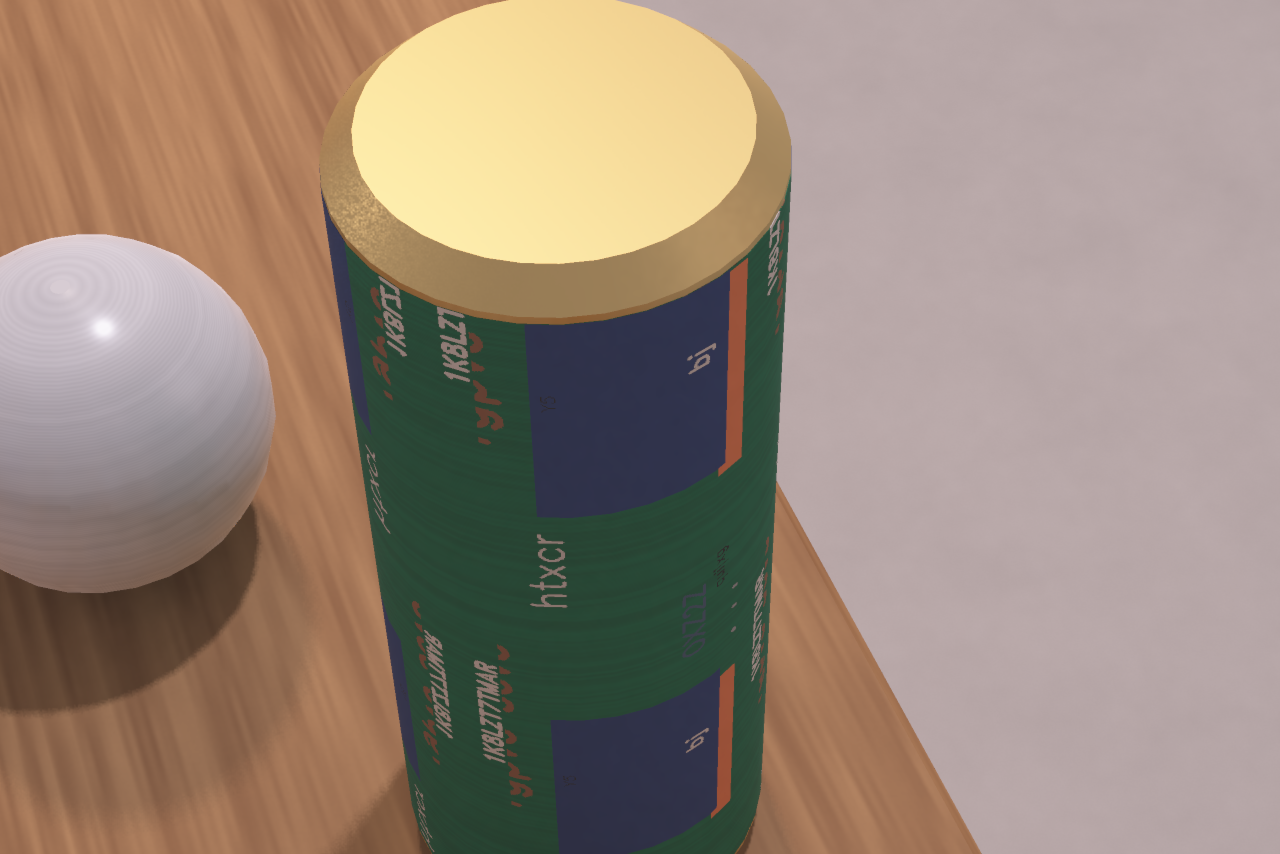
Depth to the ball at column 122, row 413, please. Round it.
35 cm.
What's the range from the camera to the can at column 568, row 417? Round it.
26 cm.
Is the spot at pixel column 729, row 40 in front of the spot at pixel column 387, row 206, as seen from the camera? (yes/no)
No.
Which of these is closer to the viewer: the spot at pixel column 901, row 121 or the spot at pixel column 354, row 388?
The spot at pixel column 354, row 388.
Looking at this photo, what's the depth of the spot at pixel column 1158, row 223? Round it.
132 cm.
